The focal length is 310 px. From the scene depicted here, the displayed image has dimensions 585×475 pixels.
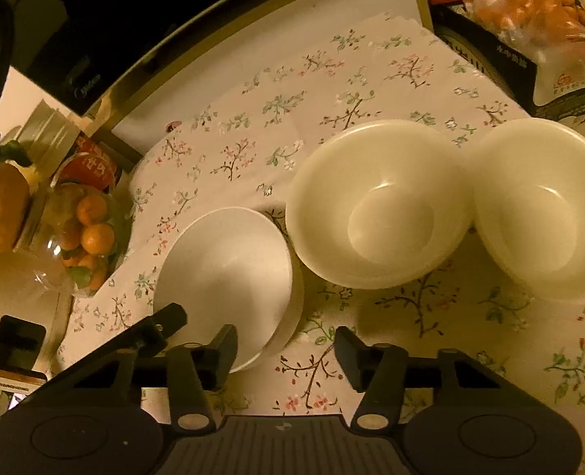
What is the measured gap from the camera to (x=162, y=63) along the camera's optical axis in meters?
0.322

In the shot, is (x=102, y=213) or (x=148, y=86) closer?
(x=102, y=213)

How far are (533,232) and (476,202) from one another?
0.212ft

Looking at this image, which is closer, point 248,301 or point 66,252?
point 248,301

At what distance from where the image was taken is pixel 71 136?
295 millimetres

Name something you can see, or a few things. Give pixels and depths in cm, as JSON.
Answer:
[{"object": "cream bowls", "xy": [378, 203], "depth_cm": 21.5}]

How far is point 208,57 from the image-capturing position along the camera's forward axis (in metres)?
0.326

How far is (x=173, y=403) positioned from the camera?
0.057 meters

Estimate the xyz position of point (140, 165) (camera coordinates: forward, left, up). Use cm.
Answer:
(36.9, 20.3, 10.0)

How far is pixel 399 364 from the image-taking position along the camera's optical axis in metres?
0.079

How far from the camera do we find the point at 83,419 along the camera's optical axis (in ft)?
0.145

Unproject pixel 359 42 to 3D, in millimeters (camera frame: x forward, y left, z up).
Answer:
(301, -79, 231)

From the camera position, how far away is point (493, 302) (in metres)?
0.156

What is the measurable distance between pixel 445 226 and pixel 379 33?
265 mm

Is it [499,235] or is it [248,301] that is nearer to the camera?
[499,235]

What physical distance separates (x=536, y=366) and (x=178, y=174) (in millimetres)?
374

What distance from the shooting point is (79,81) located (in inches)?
9.62

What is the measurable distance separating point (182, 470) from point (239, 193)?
253mm
